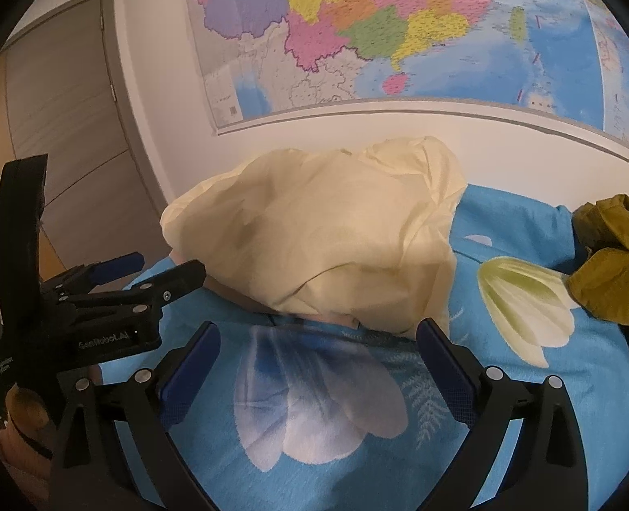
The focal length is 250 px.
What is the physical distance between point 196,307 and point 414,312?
0.202m

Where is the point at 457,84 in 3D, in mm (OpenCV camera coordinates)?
(166, -200, 206)

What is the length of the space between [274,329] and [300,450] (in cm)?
10.2

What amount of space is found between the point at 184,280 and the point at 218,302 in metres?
0.098

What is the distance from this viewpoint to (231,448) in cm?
13.2

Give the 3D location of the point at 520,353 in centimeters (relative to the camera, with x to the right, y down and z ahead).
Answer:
(17.2, 8.2, 14.5)

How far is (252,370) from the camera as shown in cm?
17.9

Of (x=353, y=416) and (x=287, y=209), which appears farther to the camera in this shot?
(x=287, y=209)

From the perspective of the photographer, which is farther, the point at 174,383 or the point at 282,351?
the point at 282,351

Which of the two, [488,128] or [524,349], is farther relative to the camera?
[488,128]

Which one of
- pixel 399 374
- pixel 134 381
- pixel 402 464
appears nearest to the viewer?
pixel 134 381

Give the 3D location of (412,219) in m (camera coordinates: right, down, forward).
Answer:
(0.088, -0.033, 0.212)

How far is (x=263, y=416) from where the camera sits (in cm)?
15.1

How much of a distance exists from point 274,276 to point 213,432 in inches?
5.32

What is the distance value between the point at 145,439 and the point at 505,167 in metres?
0.367

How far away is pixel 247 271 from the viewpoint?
20.1 centimetres

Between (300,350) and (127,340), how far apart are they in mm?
129

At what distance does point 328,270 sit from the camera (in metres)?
0.191

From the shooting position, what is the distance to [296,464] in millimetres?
122

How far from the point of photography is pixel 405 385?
0.152 metres

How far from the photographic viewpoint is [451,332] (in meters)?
0.183

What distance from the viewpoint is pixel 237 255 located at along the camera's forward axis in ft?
0.679

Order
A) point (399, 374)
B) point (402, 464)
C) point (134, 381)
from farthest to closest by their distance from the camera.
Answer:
point (399, 374) > point (402, 464) > point (134, 381)
